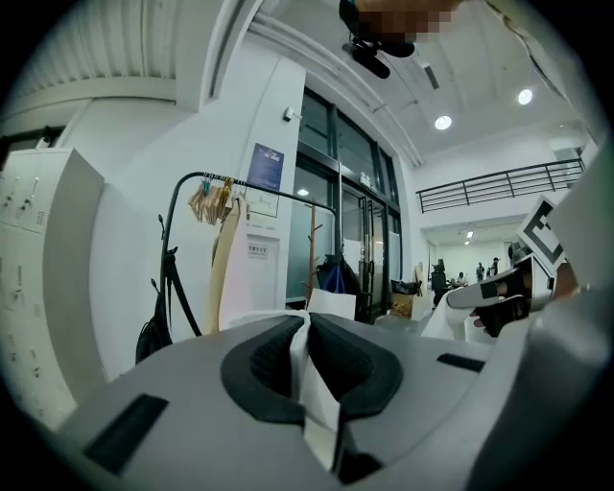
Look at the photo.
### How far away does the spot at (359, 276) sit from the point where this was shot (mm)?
It's roughly 2483 mm from the lens.

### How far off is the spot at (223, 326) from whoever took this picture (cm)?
Roughly 38.3 cm from the viewpoint.

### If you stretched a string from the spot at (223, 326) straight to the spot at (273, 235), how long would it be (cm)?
It's about 88.6 cm.

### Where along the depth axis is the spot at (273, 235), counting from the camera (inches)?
Estimated at 47.5 in.

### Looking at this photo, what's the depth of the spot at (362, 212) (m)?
Around 2.718 m.

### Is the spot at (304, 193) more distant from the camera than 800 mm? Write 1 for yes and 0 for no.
1

